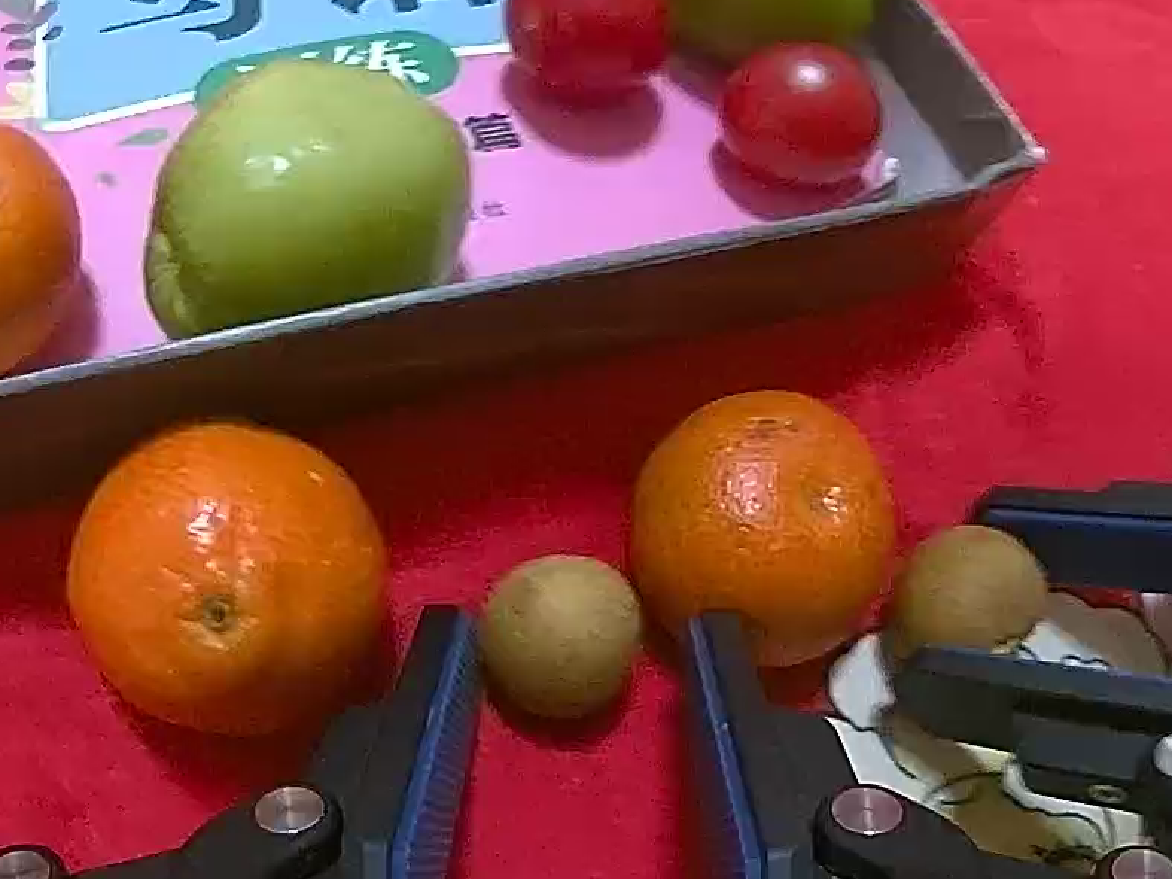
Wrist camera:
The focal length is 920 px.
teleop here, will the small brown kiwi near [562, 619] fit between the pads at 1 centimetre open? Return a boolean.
False
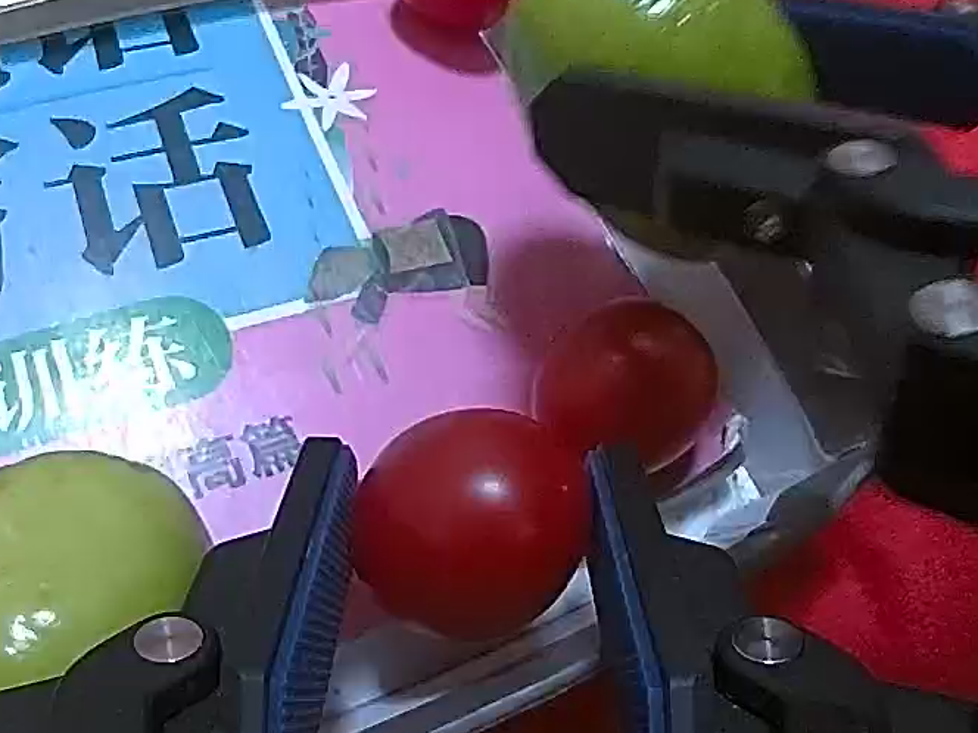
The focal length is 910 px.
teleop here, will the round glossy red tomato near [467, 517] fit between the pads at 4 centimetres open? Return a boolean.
True
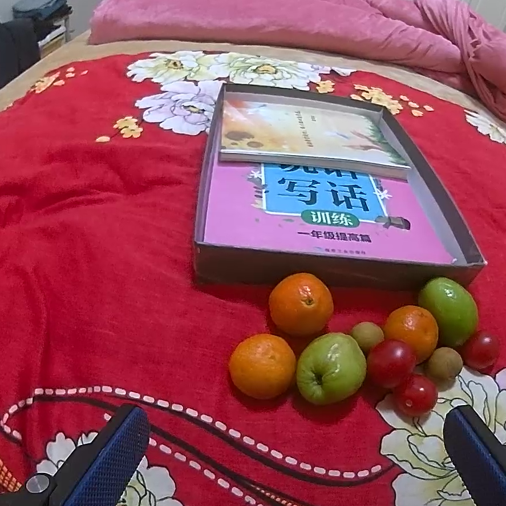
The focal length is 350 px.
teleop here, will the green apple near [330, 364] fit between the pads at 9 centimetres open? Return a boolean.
True
